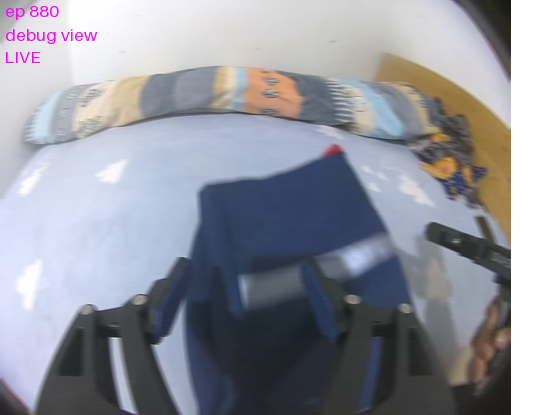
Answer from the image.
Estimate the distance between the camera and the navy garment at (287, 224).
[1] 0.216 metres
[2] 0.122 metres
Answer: [1] 0.216 metres
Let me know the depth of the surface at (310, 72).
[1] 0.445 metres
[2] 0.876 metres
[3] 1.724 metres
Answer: [2] 0.876 metres
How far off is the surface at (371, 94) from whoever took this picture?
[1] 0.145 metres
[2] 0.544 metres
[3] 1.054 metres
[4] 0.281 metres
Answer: [2] 0.544 metres
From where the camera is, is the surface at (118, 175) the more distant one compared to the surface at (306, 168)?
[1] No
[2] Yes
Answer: [2] Yes
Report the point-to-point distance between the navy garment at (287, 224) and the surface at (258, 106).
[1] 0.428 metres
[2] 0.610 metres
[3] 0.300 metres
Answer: [1] 0.428 metres
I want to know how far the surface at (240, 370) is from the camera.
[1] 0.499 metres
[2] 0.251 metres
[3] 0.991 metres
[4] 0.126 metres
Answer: [4] 0.126 metres
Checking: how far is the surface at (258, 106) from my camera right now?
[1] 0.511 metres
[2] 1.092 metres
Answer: [1] 0.511 metres
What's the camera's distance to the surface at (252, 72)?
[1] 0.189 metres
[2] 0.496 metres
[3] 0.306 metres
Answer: [2] 0.496 metres
